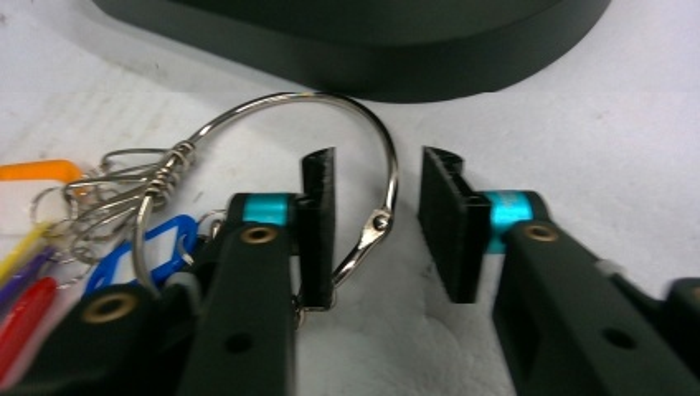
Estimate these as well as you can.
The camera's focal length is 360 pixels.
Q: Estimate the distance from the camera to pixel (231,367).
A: 4.6 centimeters
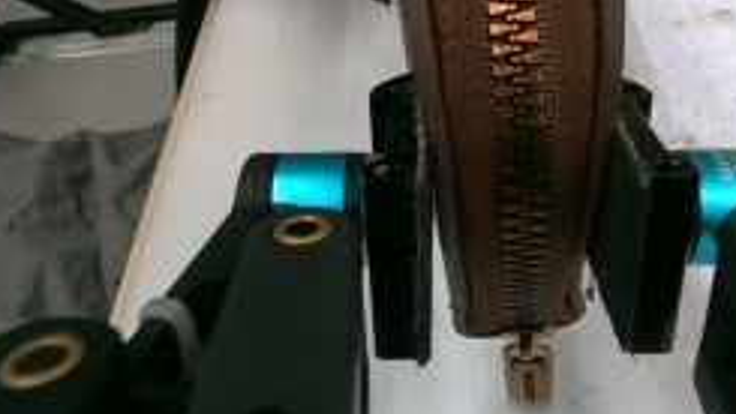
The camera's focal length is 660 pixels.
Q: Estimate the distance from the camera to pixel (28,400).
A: 5.7 centimeters
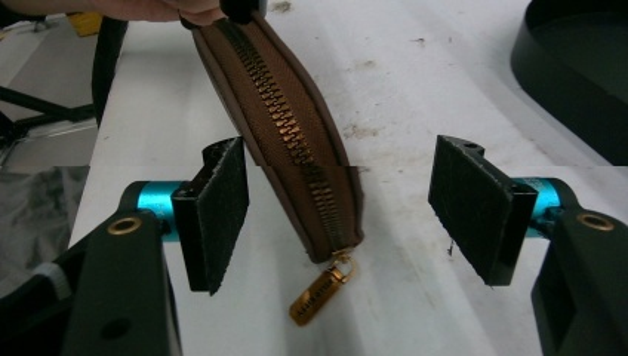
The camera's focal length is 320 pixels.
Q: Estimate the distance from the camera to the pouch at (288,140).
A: 12.3 centimeters
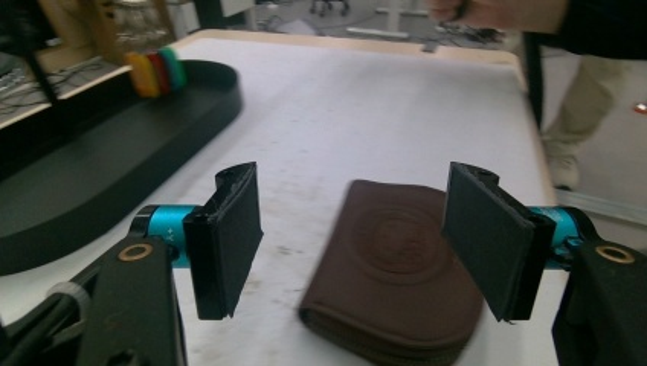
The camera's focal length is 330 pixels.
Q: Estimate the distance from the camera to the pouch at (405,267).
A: 16.8 centimeters
